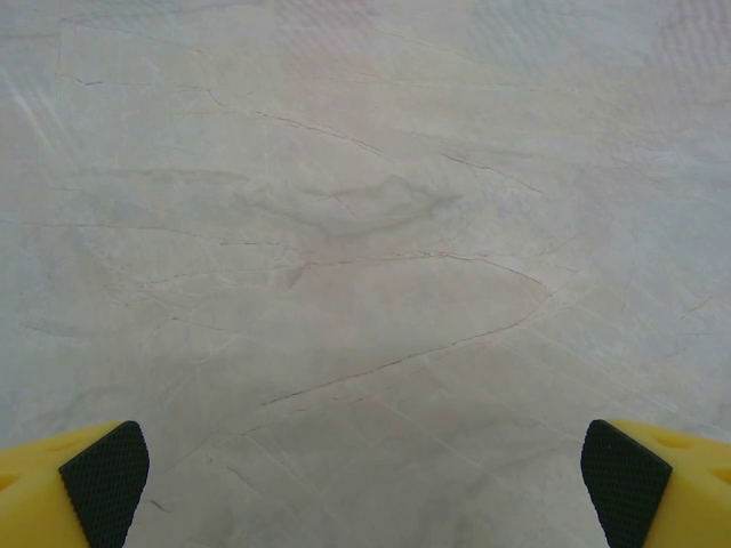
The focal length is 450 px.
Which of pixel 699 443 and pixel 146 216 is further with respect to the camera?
pixel 146 216

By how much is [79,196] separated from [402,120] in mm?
161

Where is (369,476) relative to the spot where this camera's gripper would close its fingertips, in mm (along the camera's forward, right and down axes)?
(43, 2, 26)

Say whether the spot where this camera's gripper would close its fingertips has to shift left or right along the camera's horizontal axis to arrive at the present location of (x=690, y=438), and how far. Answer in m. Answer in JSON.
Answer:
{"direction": "right", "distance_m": 0.058}

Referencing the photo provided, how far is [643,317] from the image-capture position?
0.174 metres

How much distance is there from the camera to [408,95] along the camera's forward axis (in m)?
0.254

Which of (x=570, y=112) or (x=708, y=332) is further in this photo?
(x=570, y=112)

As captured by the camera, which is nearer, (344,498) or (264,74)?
(344,498)

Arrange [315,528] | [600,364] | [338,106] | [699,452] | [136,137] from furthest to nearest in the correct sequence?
[338,106], [136,137], [600,364], [315,528], [699,452]

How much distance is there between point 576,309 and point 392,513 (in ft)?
0.340

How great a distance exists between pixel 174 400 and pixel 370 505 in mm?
71

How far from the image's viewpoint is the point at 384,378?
15.5cm

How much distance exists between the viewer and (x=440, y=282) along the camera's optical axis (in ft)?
0.587

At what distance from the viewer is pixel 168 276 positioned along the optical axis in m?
0.174

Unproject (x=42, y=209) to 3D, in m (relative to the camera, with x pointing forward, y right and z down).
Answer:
(0.192, -0.137, -0.029)

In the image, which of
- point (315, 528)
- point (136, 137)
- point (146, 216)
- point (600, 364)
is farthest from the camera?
point (136, 137)

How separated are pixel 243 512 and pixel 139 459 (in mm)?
49

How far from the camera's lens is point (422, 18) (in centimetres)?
31.0

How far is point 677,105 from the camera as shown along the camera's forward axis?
10.28 inches

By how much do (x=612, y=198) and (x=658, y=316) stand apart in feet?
0.215

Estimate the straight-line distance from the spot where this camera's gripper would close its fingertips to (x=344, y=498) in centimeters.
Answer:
5.0

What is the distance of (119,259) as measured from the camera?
0.178 meters

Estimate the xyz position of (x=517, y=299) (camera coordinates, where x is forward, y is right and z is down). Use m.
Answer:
(0.176, 0.062, 0.009)

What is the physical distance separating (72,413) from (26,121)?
6.64 inches

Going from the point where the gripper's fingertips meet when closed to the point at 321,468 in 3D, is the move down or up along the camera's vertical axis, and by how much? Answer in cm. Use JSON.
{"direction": "down", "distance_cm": 2.4}

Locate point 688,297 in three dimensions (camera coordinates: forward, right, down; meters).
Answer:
(0.180, 0.134, 0.009)

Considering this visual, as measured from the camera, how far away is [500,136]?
0.236 metres
